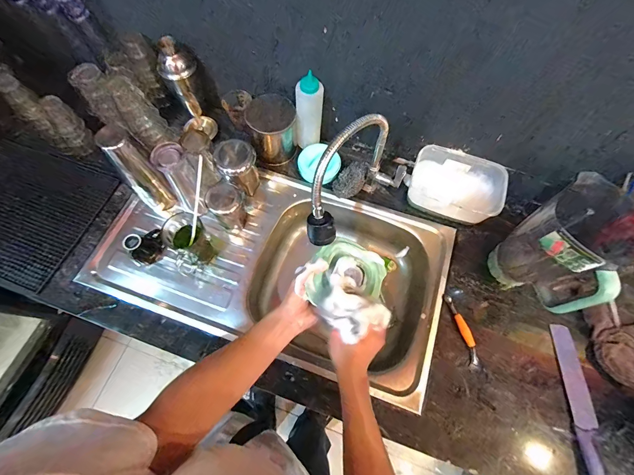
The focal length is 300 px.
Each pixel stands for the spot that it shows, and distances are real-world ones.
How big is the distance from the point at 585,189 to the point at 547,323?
11.63 inches

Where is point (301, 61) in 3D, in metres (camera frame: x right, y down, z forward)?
(-0.031, -0.361, 0.622)

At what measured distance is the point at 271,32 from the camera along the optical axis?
1.987 ft

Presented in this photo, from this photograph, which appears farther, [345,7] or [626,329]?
[626,329]

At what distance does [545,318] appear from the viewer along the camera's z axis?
0.638 m

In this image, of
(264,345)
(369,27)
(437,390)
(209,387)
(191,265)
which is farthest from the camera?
(191,265)

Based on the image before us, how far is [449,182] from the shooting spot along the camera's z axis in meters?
0.729

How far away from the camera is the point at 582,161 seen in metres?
0.605

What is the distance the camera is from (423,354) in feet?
1.984

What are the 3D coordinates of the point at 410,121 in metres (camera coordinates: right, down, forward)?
(0.206, -0.256, 0.672)

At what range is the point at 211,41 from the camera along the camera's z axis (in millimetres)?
693

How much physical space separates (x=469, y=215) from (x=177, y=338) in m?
0.676

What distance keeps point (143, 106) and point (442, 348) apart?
758 millimetres

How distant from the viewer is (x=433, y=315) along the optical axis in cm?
63.2

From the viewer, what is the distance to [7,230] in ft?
2.321

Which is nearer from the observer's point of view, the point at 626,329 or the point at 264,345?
the point at 264,345

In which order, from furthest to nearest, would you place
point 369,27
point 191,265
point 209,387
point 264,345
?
point 191,265 → point 369,27 → point 264,345 → point 209,387

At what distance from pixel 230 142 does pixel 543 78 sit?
57.9 cm

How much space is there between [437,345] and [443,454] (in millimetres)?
187

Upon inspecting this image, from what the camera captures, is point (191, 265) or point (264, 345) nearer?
point (264, 345)

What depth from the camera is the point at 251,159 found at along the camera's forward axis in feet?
2.109

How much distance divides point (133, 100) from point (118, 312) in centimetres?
42.0

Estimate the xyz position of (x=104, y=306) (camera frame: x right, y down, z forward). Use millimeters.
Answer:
(-439, 143, 627)
